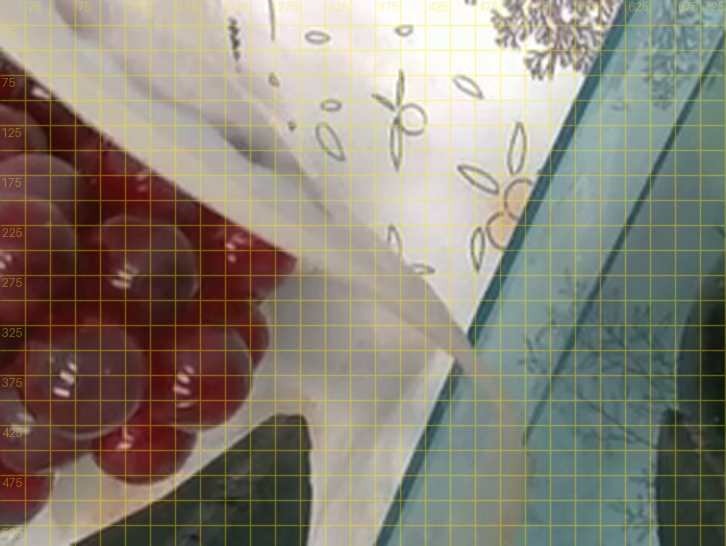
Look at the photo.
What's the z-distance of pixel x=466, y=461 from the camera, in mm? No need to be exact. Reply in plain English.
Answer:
163 millimetres.
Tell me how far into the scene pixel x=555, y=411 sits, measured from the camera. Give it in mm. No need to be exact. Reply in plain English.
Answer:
235 millimetres or so.
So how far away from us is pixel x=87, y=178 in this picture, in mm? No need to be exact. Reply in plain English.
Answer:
Somewhere near 192 millimetres.
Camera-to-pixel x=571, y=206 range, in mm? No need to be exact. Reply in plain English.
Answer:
That's 151 millimetres.
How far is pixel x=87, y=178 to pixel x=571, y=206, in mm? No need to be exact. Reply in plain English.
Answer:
86 millimetres
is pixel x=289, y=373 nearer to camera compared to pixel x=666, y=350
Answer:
No
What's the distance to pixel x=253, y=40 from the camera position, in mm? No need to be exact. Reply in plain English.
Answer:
The depth is 257 millimetres.
